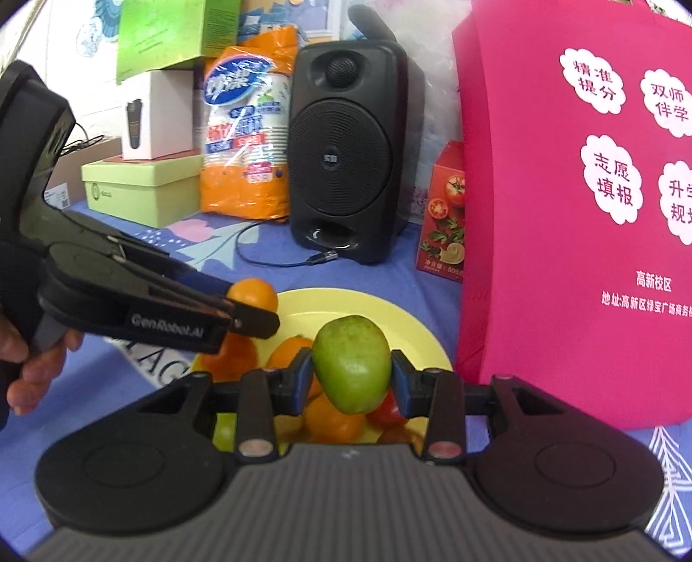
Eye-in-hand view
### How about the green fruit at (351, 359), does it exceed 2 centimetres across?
yes

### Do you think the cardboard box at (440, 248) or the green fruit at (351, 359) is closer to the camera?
the green fruit

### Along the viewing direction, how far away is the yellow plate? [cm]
26.9 centimetres

